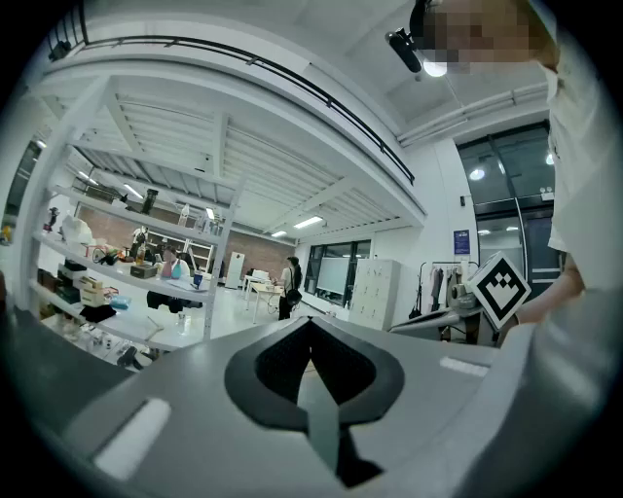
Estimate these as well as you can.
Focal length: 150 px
| camera-to-spot at pixel x=390, y=261 distance (meters) | 2.86 |
| the spot at pixel x=317, y=172 depth (meters) | 2.25 |
| the spot at pixel x=274, y=234 rearward offset from the spot at pixel x=370, y=207 (meters) | 2.51 |
| range to the spot at pixel x=279, y=198 (meters) | 3.36 |
| distance between the spot at pixel x=317, y=172 and the spot at pixel x=326, y=243 (meters) | 3.28 |
| more distant of the spot at pixel x=252, y=211 / the spot at pixel x=326, y=243 | spot at pixel x=326, y=243 |
